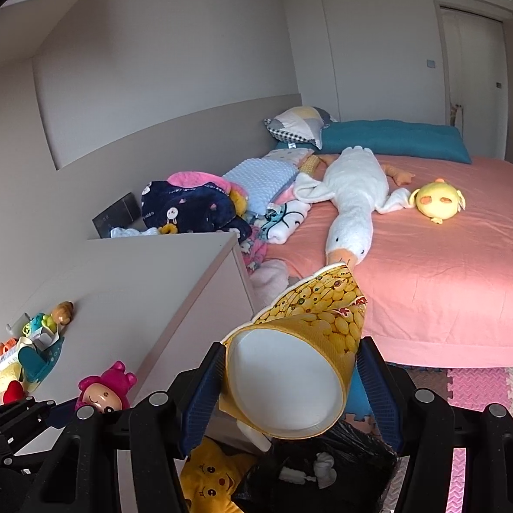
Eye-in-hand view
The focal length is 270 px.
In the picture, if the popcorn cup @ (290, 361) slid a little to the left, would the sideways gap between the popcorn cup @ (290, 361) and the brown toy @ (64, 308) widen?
No

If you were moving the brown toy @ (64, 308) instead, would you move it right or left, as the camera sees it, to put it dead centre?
Right

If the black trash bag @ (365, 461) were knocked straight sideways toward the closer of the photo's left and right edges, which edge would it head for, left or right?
Right

